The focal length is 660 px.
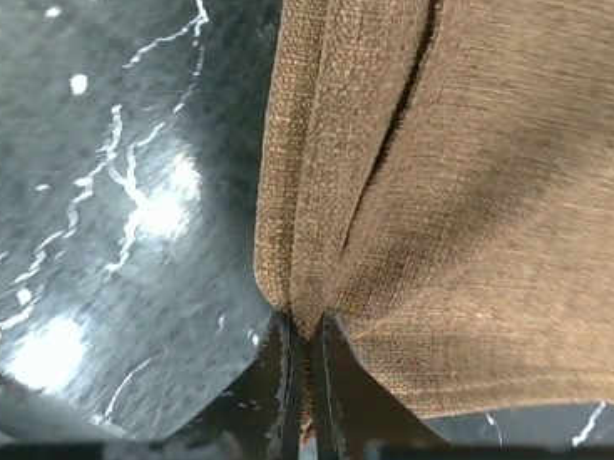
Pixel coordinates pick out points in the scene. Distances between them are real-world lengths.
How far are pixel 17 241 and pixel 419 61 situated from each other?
103mm

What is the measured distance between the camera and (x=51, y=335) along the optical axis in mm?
172

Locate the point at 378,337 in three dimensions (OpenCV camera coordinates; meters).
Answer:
(0.019, 0.028, 0.170)

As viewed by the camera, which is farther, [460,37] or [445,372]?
[445,372]

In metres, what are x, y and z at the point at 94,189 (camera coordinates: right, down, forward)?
(-0.050, -0.009, 0.154)

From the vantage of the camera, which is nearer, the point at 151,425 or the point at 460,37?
the point at 460,37

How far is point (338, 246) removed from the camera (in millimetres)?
147

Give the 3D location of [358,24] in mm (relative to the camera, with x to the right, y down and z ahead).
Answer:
(10, -39, 125)

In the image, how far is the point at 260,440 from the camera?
7.8cm

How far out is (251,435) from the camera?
3.14 inches

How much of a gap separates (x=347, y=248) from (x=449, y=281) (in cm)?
3.0

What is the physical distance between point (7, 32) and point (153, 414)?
0.107 meters

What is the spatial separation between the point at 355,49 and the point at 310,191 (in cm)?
3.0

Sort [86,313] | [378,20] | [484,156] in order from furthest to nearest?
1. [86,313]
2. [484,156]
3. [378,20]

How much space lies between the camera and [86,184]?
153 millimetres

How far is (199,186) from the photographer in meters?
0.155

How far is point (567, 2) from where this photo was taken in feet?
0.444

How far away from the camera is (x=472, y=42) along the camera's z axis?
138 millimetres

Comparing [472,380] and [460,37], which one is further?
[472,380]

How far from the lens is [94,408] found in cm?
18.5

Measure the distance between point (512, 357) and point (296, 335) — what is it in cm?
7.7

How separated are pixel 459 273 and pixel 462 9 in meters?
0.063

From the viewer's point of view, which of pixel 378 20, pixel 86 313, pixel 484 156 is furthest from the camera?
pixel 86 313
